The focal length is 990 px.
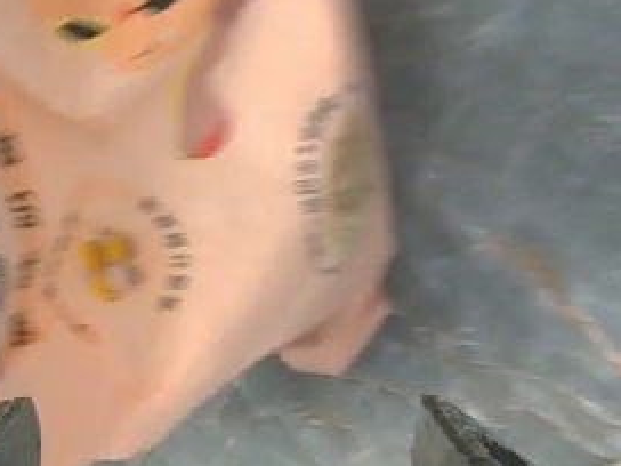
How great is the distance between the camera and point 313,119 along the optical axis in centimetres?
24.9

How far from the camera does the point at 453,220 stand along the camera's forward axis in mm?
318

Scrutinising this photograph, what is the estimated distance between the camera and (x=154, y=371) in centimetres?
22.3

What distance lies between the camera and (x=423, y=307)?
32.5cm

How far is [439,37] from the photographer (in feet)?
1.012

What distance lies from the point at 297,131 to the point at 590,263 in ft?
0.382

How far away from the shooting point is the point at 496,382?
12.80 inches

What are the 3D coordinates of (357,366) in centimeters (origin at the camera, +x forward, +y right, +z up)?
(33.3, 1.5, -4.6)

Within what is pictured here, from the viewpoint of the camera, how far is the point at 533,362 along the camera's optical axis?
0.321 meters

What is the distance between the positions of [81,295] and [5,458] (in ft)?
0.289

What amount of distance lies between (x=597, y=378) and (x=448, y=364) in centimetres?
4.7

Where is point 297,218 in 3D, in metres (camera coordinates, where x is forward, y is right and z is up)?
(0.246, -0.004, 0.003)

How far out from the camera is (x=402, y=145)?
0.316 metres

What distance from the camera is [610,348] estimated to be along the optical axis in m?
0.315

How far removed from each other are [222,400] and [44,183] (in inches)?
6.45

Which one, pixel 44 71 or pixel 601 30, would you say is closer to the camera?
pixel 44 71

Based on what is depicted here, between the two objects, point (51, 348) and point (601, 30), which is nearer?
point (51, 348)

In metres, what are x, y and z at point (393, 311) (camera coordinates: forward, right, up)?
(0.327, 0.027, -0.026)

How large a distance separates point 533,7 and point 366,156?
7.3cm

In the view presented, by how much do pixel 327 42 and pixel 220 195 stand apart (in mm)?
49
